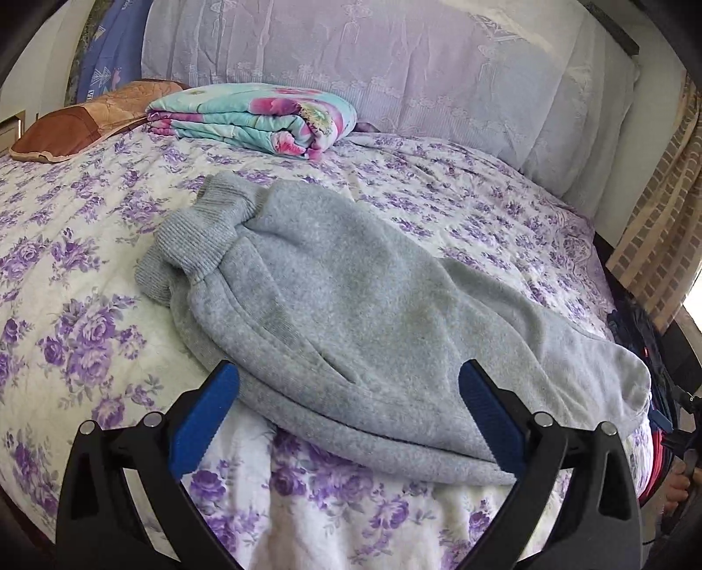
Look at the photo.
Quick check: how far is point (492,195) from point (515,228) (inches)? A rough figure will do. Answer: approx. 5in
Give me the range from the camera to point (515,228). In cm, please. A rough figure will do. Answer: approx. 63cm
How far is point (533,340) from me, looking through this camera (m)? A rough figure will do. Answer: approx. 0.21m
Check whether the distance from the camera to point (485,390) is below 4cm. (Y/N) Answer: N
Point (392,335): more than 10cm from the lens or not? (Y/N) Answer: Y
